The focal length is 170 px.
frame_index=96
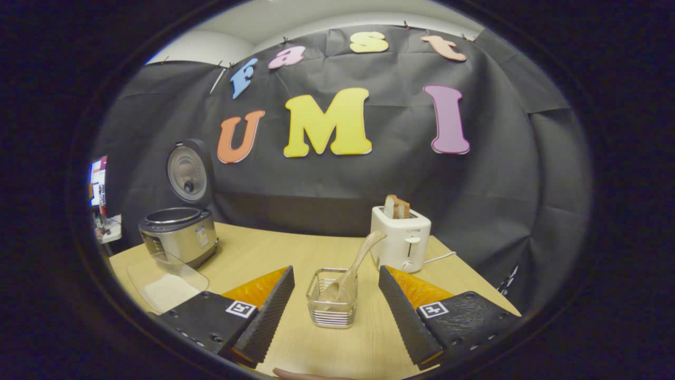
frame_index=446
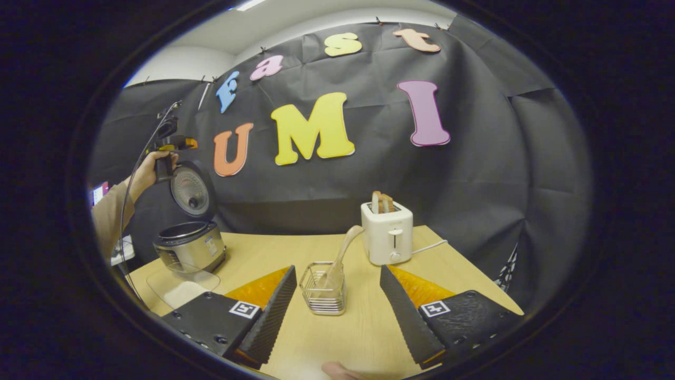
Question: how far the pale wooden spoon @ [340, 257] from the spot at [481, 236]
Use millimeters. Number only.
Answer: 618

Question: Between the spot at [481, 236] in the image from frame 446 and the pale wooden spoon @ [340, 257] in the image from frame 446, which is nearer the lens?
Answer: pale wooden spoon @ [340, 257] in the image from frame 446

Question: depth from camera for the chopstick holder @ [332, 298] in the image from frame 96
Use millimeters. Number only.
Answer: 229

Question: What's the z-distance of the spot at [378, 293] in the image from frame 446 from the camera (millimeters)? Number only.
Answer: 329

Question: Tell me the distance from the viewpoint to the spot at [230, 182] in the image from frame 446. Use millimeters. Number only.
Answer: 786

